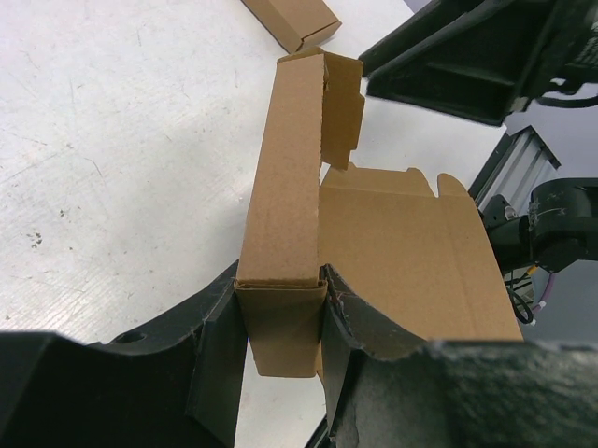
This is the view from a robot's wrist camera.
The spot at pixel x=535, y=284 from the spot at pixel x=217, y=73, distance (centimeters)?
51.1
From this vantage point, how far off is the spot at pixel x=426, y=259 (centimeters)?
21.5
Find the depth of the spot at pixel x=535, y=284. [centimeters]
52.2
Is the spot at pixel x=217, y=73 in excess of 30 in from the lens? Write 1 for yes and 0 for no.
0
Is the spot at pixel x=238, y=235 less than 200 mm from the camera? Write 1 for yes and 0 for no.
0
